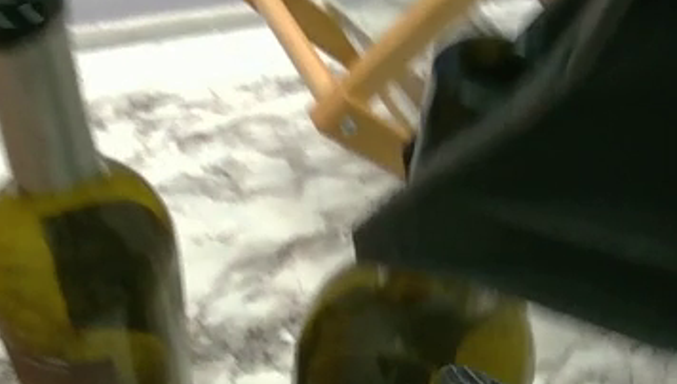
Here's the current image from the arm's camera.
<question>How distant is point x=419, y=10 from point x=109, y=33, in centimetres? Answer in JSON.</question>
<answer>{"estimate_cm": 39.0}</answer>
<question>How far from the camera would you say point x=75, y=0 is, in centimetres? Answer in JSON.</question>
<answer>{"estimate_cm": 67.2}</answer>
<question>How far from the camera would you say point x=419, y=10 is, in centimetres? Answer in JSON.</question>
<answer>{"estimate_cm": 37.0}</answer>
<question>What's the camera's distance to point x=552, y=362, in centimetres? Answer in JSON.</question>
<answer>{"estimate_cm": 48.9}</answer>
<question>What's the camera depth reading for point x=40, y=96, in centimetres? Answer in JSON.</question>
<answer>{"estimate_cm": 22.6}</answer>
